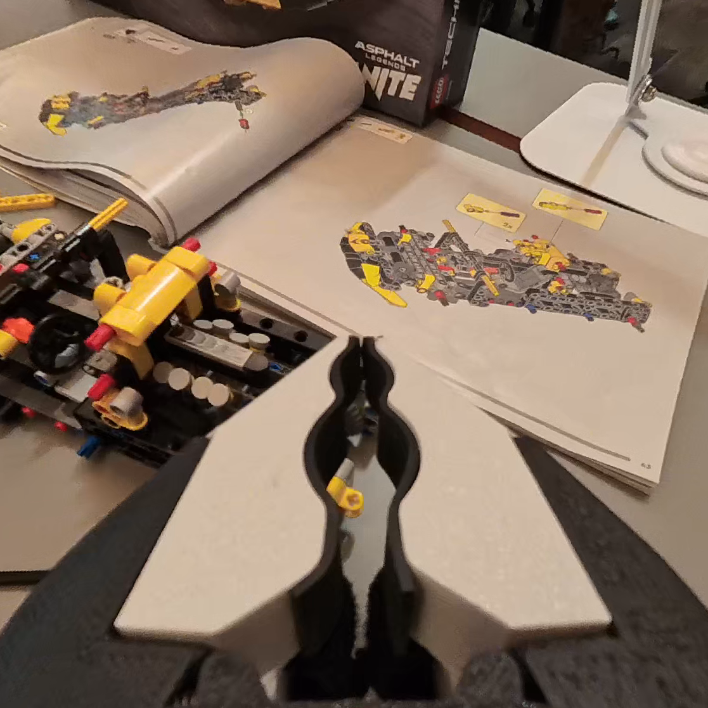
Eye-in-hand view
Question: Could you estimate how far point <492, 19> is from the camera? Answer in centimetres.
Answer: 195.5 centimetres

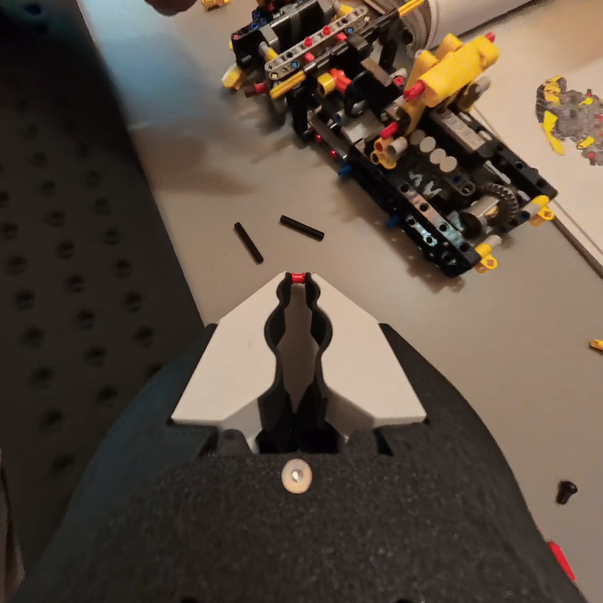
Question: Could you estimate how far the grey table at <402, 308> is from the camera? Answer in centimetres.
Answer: 15.9 centimetres

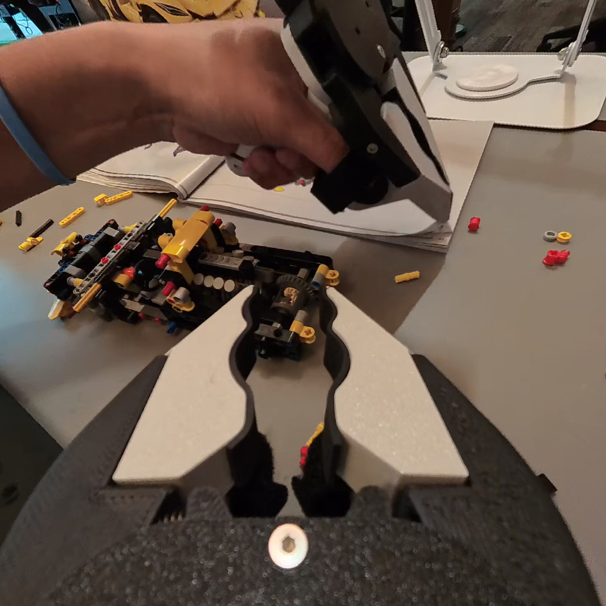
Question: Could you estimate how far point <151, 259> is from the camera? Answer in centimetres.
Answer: 23.5 centimetres

